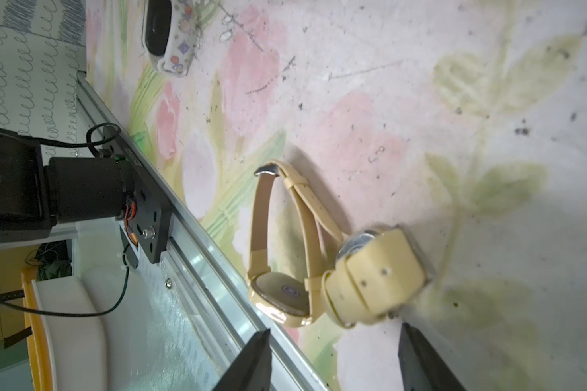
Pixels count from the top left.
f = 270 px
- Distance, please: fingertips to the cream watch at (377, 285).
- 0.045 m.
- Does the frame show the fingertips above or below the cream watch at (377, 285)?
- Below.
